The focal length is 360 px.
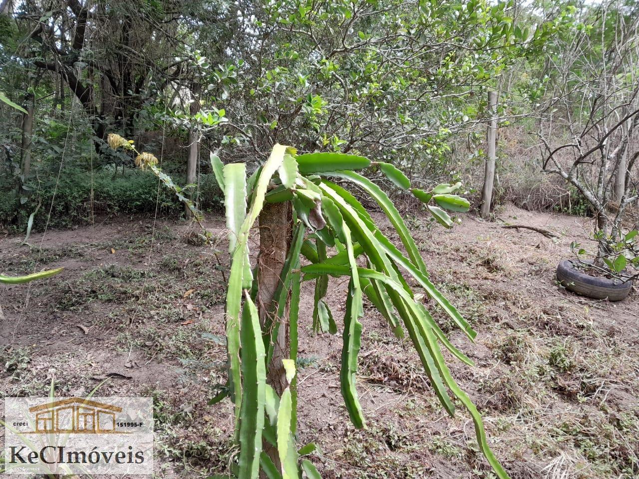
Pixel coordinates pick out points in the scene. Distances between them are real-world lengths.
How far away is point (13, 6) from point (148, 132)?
2990mm

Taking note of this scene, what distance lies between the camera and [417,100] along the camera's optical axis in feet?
9.90

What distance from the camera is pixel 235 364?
0.74 meters

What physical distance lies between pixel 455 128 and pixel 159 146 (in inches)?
197

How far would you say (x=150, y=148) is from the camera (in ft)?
19.6

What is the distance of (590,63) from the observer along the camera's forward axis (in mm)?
4484

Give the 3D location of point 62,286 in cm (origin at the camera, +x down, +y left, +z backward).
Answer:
(43, 232, -326)

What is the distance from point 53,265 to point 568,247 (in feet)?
20.8

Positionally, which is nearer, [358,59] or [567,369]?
[567,369]

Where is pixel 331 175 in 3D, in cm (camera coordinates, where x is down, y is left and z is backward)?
(-20, -4, -110)

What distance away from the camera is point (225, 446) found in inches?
68.0

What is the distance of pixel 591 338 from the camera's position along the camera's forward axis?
281 centimetres

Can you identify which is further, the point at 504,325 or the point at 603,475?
the point at 504,325

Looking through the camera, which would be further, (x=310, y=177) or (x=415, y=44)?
(x=415, y=44)

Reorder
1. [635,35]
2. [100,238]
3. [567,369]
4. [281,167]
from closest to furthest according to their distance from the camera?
[281,167], [567,369], [635,35], [100,238]

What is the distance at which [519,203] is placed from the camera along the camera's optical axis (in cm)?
742

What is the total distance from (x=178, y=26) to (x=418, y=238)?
4.00m

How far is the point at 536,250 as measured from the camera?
190 inches

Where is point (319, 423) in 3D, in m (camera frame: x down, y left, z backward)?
(1.01, 0.00, -1.97)

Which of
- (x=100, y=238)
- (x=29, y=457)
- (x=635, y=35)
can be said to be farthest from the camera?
(x=100, y=238)

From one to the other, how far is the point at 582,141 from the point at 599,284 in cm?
288

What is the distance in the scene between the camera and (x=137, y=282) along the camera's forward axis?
343 cm

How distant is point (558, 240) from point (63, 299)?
19.8 feet
